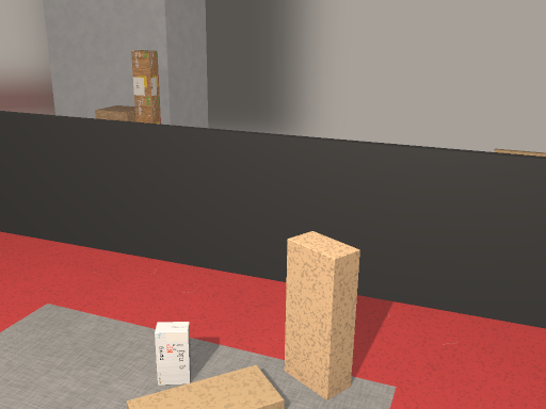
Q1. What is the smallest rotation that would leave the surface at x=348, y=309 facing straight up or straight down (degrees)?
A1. 90

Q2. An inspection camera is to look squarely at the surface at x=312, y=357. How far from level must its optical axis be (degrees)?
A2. 0

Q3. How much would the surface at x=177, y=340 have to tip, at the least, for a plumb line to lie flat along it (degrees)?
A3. 0

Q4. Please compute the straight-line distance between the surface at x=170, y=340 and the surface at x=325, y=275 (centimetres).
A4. 19.6

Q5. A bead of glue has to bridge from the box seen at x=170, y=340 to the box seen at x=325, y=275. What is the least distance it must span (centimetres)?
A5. 11.3

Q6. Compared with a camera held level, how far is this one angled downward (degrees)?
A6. 18

